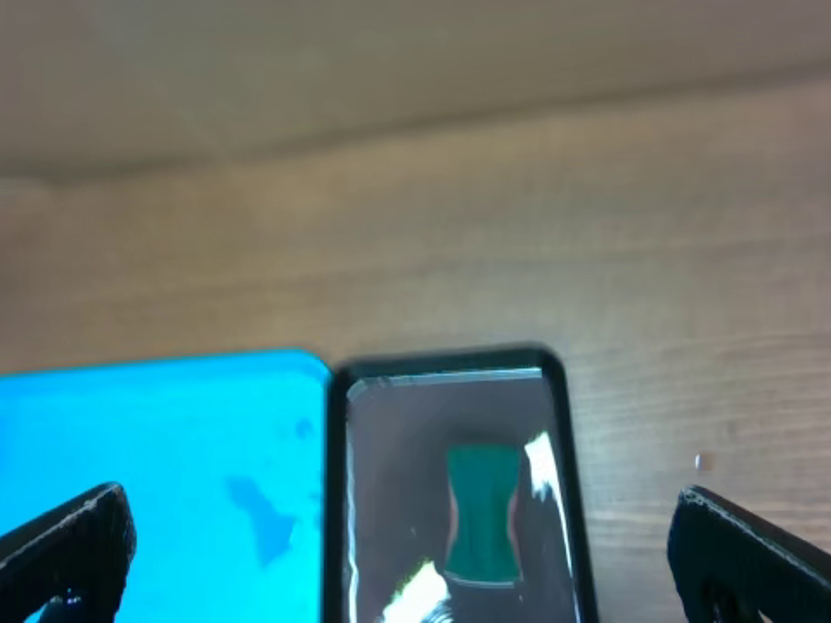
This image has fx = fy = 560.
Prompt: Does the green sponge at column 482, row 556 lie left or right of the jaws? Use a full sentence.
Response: Horizontally, the green sponge at column 482, row 556 is offset from the gripper to the right.

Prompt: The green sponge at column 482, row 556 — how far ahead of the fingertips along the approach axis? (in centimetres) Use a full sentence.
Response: Along the tool axis, the green sponge at column 482, row 556 sits beyond the tool tip by 21.3 cm.

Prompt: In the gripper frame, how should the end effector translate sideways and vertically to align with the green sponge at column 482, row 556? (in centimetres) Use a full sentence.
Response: The in-plane displacement from the gripper axis to the green sponge at column 482, row 556 amounts to 5.7 cm right and 24.8 cm down.

